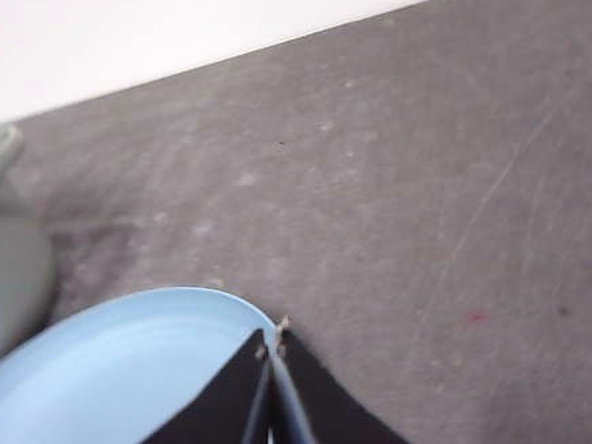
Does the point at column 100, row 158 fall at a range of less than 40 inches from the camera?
Yep.
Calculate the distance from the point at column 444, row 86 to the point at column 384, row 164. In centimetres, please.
11.7 centimetres or so.
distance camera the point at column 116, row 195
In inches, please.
Estimated at 21.0 inches.
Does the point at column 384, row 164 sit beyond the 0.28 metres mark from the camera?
Yep.
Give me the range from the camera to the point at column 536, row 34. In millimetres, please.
About 528 millimetres.
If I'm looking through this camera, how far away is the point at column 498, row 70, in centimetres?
About 49.4 centimetres from the camera.
